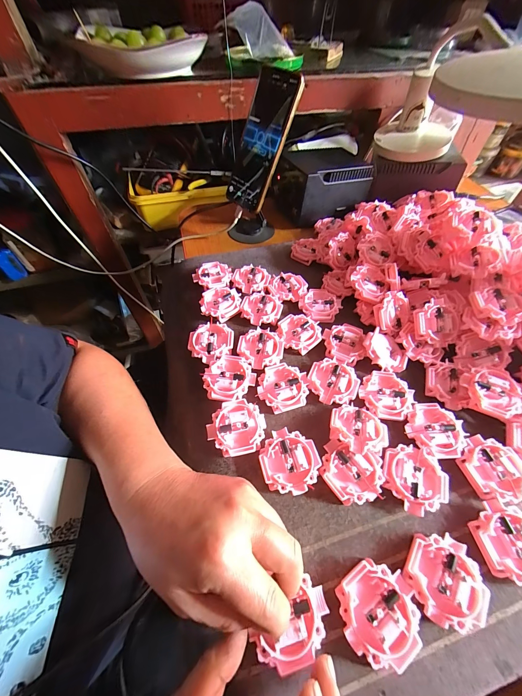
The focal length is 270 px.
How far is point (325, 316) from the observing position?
1.112 ft

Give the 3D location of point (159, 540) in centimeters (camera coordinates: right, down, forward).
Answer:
(-6.2, 11.8, 16.3)

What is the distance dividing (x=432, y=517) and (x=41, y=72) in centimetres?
71.2

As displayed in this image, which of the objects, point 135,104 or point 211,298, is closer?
point 211,298

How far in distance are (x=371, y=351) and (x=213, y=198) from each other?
465mm

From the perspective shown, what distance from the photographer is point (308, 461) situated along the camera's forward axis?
23.9 centimetres

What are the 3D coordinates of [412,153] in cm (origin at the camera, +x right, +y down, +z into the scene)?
(27.2, -35.0, 47.7)

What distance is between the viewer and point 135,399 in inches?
10.76

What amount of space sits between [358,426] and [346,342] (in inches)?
4.10

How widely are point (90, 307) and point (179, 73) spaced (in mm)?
739

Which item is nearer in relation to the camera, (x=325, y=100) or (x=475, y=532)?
(x=475, y=532)

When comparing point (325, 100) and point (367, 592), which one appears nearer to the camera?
point (367, 592)

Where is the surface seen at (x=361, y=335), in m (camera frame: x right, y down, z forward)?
(0.121, -0.015, 0.319)

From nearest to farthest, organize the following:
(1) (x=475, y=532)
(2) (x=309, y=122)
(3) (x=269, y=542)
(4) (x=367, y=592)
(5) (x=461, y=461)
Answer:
(3) (x=269, y=542)
(4) (x=367, y=592)
(1) (x=475, y=532)
(5) (x=461, y=461)
(2) (x=309, y=122)

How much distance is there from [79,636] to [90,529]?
0.08m

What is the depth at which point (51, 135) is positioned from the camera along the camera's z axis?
1.296 feet

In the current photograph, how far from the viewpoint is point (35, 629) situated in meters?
0.18

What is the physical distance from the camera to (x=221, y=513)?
0.17 metres

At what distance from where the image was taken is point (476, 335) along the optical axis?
0.30m

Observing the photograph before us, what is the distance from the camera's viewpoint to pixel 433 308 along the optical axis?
30.6 cm

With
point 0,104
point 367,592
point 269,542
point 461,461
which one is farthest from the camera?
point 0,104

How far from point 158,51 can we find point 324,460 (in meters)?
0.54

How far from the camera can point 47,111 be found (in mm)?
376
